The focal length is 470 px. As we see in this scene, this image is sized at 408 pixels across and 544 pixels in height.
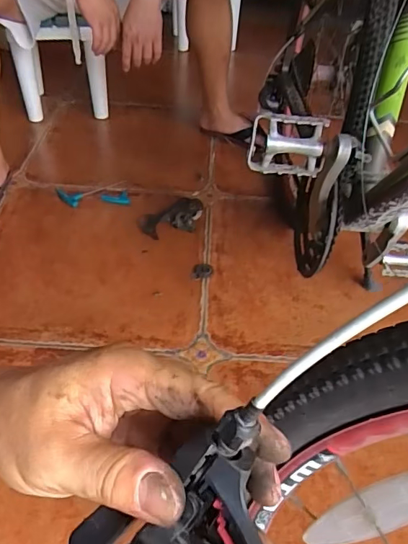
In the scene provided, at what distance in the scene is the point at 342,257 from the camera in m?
1.040

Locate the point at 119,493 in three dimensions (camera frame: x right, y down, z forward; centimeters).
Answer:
(-3.3, 8.6, 18.3)

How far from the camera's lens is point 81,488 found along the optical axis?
0.186m

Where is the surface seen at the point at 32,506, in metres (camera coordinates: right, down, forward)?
(-0.233, 0.318, 0.641)

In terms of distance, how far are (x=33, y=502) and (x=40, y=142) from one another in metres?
0.968

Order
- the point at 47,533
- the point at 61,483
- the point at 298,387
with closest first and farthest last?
the point at 61,483
the point at 298,387
the point at 47,533

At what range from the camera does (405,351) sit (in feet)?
0.816

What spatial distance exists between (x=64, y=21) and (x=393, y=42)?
3.006ft

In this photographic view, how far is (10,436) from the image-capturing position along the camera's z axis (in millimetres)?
200

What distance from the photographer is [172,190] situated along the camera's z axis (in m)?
1.197

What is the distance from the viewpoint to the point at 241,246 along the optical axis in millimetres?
1016

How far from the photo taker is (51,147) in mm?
1310

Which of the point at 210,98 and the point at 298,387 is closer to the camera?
the point at 298,387

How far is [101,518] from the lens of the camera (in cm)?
20.7

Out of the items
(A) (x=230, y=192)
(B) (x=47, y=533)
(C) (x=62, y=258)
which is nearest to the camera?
(B) (x=47, y=533)

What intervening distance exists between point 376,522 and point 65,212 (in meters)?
0.945

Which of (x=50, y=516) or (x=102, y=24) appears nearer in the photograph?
(x=50, y=516)

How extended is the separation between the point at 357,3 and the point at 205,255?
54.4 cm

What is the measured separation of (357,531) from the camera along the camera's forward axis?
12.44 inches

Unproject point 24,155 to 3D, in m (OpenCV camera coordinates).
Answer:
(-0.469, -0.305, 1.229)

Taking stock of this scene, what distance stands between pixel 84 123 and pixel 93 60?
21.6cm

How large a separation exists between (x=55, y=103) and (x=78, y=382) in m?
1.440

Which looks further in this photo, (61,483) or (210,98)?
(210,98)
